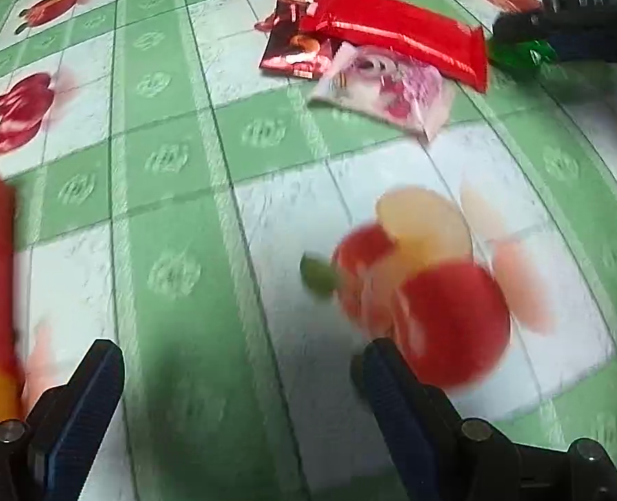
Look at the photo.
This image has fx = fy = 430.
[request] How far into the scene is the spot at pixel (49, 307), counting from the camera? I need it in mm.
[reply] Close to 165 millimetres.
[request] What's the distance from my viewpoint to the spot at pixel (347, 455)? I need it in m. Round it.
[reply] About 0.14 metres from the camera.
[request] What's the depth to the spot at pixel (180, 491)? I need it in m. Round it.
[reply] Estimated at 0.13 metres.
